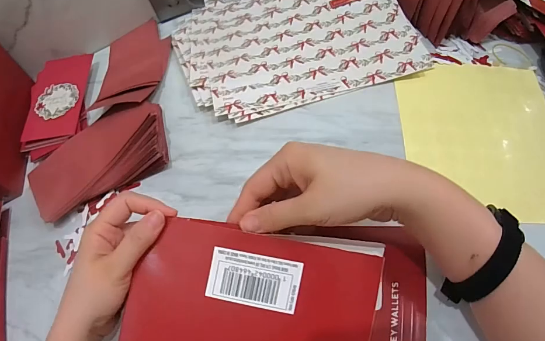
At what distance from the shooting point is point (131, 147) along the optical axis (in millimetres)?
374

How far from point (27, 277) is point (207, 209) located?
0.815 ft

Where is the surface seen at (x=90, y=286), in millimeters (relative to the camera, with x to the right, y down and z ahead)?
(-142, 89, 245)

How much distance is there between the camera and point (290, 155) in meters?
0.26

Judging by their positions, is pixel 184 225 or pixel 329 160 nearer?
pixel 329 160

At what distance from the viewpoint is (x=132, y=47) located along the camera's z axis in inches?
20.96

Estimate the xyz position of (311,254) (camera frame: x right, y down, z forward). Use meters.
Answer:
(0.031, 0.064, 0.271)

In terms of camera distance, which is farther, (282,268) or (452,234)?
(282,268)

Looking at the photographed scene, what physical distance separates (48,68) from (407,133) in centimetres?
53.5

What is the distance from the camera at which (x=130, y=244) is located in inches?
10.39

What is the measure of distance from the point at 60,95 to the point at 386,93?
17.55 inches

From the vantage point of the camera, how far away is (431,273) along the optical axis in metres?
0.29

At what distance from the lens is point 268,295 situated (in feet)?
0.86

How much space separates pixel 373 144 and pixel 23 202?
453mm

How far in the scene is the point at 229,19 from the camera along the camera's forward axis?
49.6 cm

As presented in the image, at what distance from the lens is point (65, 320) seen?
234 millimetres

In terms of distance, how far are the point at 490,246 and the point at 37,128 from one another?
0.54m

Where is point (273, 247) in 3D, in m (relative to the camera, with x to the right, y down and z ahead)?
(0.001, 0.059, 0.271)

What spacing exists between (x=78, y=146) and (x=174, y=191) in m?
0.15

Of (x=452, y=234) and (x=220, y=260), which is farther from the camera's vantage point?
(x=220, y=260)

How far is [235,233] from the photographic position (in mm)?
276
